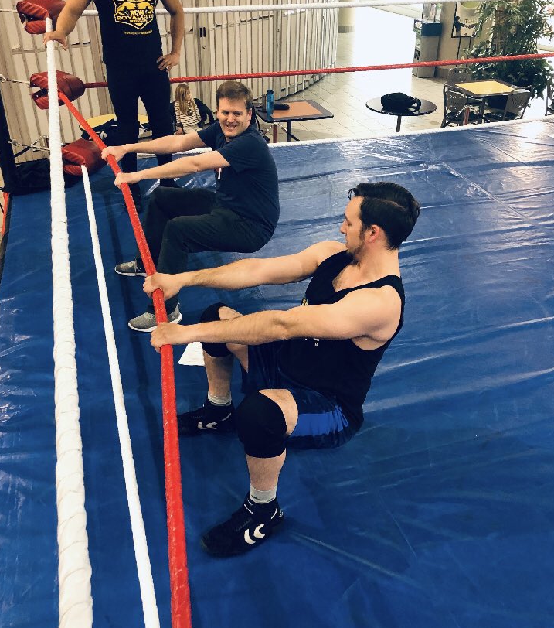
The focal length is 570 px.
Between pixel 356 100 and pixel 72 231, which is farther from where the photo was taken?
pixel 356 100

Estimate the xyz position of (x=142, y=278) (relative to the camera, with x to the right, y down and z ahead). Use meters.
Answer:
(-0.64, -0.17, 2.71)

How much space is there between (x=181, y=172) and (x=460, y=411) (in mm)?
1396

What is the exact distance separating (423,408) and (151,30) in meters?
2.19

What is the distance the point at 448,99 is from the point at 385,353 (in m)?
3.91

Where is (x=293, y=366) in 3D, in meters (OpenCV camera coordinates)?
(0.05, 0.15, 1.66)

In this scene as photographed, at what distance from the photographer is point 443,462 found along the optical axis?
1.82m

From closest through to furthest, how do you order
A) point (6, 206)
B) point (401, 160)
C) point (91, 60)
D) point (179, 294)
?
1. point (179, 294)
2. point (6, 206)
3. point (401, 160)
4. point (91, 60)

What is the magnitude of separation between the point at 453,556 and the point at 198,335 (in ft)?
3.00

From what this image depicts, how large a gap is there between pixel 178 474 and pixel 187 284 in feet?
2.75

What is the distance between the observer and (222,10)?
3.33 m

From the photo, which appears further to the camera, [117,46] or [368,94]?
[368,94]

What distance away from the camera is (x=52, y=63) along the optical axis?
7.56ft

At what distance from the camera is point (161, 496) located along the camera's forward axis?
1.68m

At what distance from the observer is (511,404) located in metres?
2.04

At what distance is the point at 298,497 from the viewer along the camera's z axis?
1697 mm

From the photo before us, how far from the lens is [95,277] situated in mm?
2698

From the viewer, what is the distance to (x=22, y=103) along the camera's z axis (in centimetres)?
522

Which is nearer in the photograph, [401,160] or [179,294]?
[179,294]

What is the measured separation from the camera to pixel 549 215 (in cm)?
331

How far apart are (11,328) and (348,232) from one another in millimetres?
1514

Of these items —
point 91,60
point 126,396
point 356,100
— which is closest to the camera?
point 126,396

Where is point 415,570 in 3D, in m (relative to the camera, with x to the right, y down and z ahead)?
(0.37, 0.68, 1.51)
